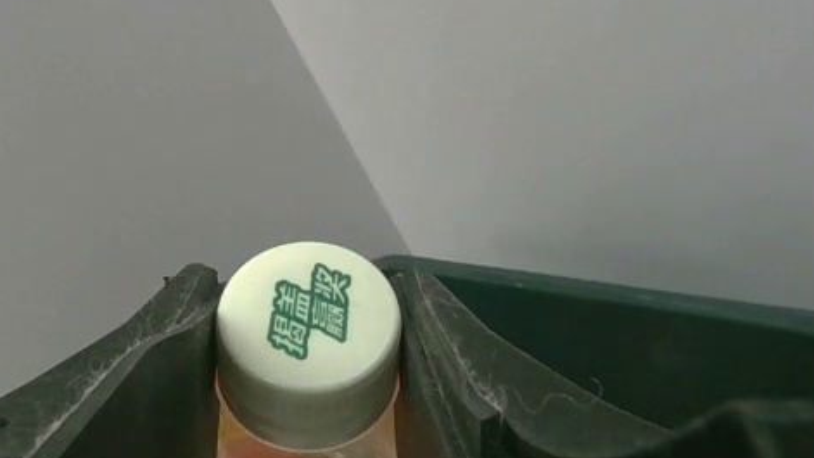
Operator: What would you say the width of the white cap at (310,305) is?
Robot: 2.6 centimeters
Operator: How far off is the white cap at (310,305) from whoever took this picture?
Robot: 11.4 centimeters
